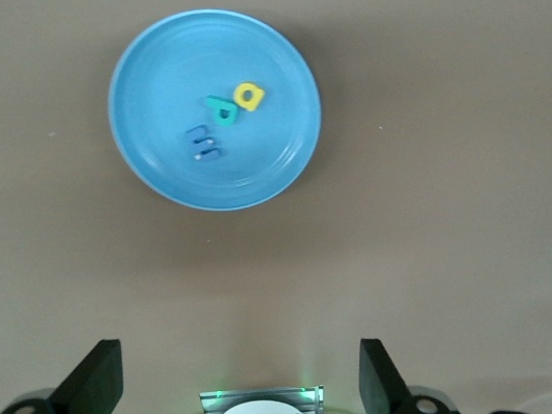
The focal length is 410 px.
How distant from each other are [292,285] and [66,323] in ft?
1.01

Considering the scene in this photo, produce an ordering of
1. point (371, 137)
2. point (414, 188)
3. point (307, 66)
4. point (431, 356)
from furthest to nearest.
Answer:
1. point (431, 356)
2. point (414, 188)
3. point (371, 137)
4. point (307, 66)

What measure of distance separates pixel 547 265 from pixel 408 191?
23.5cm

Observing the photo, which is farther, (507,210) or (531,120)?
(507,210)

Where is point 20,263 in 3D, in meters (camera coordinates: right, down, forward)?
(-0.309, 0.068, 0.480)

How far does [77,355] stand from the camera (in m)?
0.57

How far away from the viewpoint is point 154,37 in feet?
1.12

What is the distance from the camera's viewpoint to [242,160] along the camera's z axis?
41.8 centimetres

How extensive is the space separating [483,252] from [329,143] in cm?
25.6

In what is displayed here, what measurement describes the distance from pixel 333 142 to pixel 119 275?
30.7 cm

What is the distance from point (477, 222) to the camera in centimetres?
48.8

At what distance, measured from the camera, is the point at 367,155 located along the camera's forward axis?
0.43m

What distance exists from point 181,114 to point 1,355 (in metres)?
0.45

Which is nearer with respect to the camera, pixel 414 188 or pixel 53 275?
pixel 414 188

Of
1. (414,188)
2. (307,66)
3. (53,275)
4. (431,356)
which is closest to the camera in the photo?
(307,66)

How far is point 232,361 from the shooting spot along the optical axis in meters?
0.59

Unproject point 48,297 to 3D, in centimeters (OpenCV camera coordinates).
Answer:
(-29.1, 11.6, 51.0)

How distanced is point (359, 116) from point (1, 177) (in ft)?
1.26

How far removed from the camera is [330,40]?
37.0cm

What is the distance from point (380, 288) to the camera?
0.53 meters

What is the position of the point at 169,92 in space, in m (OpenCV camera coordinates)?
(-0.102, -0.109, 0.379)

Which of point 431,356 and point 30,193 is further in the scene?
point 431,356

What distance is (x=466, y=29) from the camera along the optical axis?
0.37 metres
